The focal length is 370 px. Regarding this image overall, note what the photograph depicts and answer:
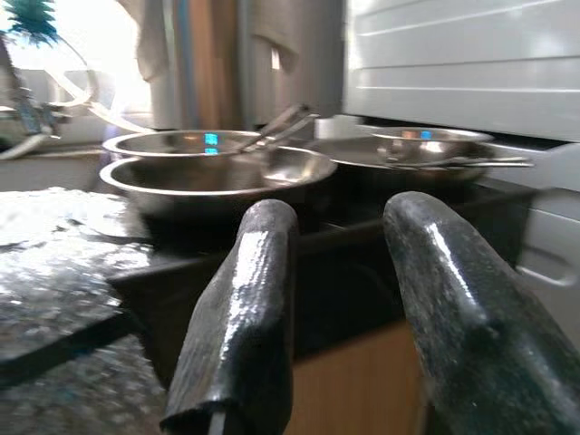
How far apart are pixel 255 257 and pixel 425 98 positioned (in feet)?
1.70

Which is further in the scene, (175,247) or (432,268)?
(175,247)

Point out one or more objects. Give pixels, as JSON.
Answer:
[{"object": "steel bowls", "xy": [208, 167]}]

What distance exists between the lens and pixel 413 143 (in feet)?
1.25

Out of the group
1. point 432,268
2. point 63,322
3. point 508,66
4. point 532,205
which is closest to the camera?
point 432,268

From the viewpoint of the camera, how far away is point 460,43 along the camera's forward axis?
1.491ft

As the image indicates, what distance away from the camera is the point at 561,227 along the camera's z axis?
1.239 feet

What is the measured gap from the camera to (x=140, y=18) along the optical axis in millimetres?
504

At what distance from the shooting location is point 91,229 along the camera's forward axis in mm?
207

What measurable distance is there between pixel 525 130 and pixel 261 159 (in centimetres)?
30.7

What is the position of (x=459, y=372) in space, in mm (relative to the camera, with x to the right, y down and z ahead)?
(29, 27, 61)

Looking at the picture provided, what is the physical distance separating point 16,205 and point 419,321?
23.9cm

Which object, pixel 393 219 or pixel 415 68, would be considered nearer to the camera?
pixel 393 219

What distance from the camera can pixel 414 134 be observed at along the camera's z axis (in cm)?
40.9

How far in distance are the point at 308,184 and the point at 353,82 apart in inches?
18.81

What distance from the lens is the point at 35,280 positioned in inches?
6.48

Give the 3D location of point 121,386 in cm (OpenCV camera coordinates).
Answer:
(-7.7, 8.0, 16.4)

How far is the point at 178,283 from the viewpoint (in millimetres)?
200
